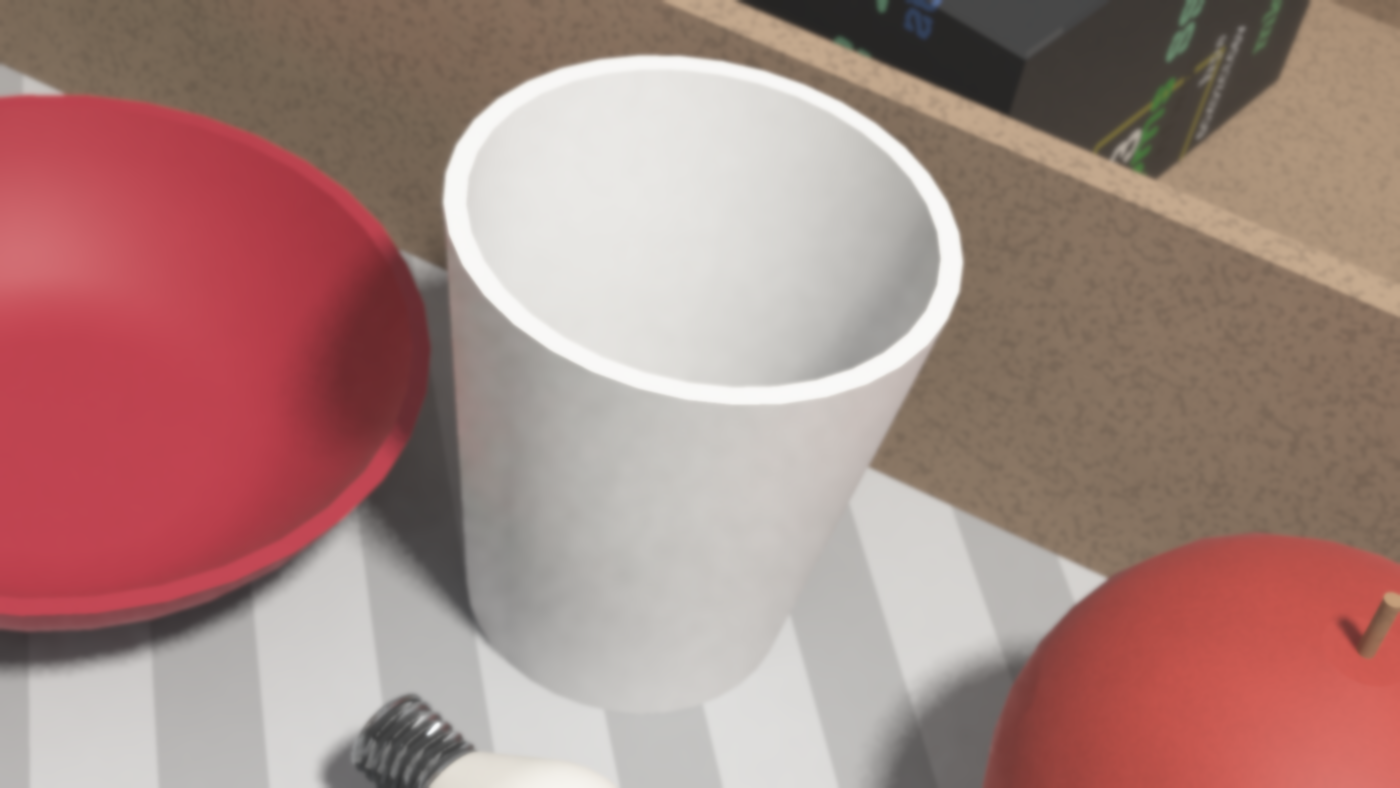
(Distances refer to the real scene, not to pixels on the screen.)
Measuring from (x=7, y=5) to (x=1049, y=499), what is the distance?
0.21m

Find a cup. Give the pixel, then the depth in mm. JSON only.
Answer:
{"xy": [687, 279], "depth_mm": 397}

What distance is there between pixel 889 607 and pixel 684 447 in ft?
0.30

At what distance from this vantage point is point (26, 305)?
0.42 metres

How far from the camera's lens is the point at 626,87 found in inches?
14.73

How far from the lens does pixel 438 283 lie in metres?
0.45

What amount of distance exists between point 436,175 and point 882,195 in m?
0.10

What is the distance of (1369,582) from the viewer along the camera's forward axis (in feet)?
1.09

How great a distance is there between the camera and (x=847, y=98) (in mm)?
390

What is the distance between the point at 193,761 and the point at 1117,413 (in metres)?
0.15

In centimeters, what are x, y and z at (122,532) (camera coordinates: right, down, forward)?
(-9.1, 2.2, 39.2)

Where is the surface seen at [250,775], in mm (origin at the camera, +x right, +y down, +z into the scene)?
(-66, 56, 368)

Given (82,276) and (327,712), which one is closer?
(327,712)

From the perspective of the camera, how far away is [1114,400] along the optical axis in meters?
0.40

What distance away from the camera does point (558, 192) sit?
379 mm

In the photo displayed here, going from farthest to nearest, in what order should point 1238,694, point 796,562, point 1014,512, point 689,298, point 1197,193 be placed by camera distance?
point 1197,193 → point 1014,512 → point 689,298 → point 796,562 → point 1238,694

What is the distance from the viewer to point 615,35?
403mm

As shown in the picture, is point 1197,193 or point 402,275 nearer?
point 402,275
